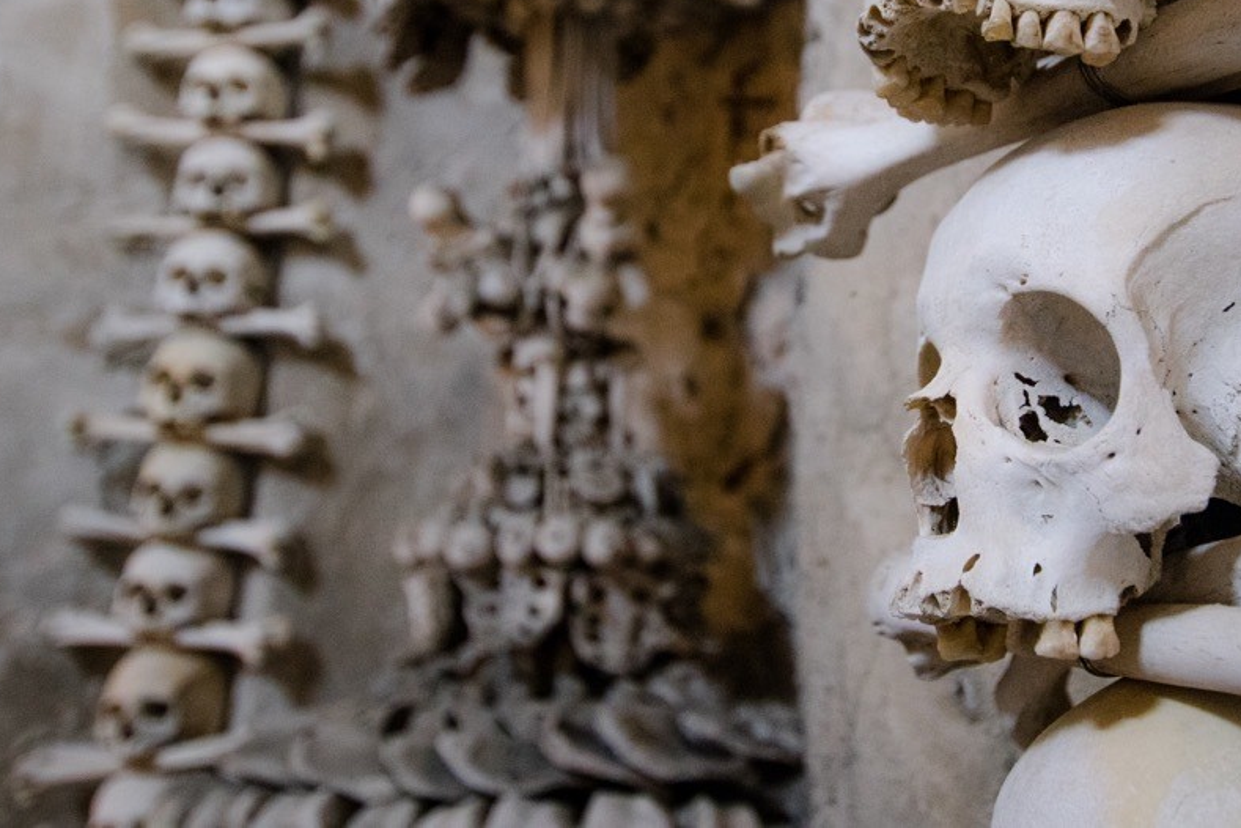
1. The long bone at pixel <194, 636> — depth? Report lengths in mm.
2245 mm
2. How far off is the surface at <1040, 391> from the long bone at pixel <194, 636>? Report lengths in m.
1.561 m
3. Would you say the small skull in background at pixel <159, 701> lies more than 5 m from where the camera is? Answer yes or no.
no
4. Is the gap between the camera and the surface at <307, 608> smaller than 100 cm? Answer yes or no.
no
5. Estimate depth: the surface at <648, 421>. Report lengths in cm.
204.7 cm
